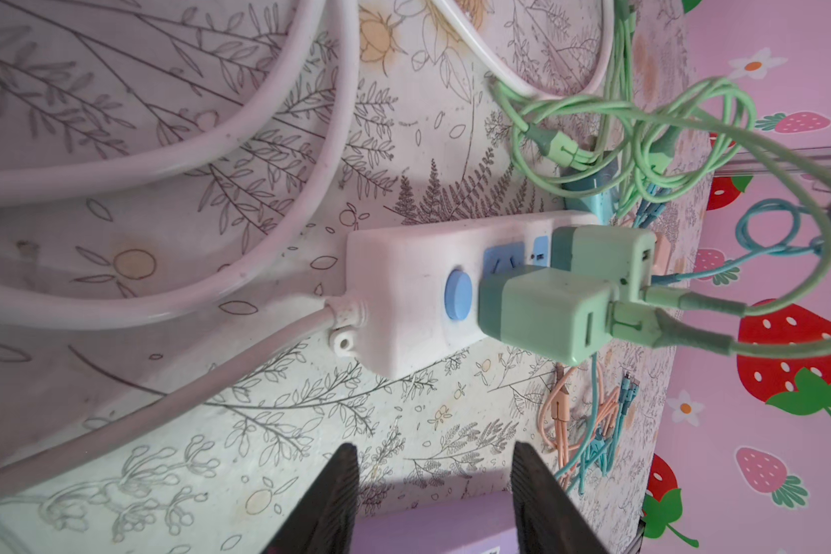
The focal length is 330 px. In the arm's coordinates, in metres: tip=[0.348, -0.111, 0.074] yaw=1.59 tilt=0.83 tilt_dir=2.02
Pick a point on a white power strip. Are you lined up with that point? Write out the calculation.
White power strip: pixel (403, 261)
Spot straight below the gripper: (338, 381)
Error right in the image ≈ 0.010 m
Error up in the image ≈ 0.048 m
Image right, in the arm's axes = (cos(yaw), sin(yaw)) = (cos(1.59), sin(1.59)) = (-0.019, 1.000)
Image up, in the arm's axes = (-sin(yaw), cos(yaw)) = (-1.000, -0.019)
Move = error right × image right + error up × image up = 0.010 × (-0.019, 1.000) + 0.048 × (-1.000, -0.019) = (-0.048, 0.009) m
New position = tip + move = (0.348, -0.111) + (-0.048, 0.009) = (0.300, -0.102) m
Length of the move = √((-0.048)² + 0.009²) = 0.049 m
Lined up (within 0.02 m)? 0.049 ≥ 0.02, so no
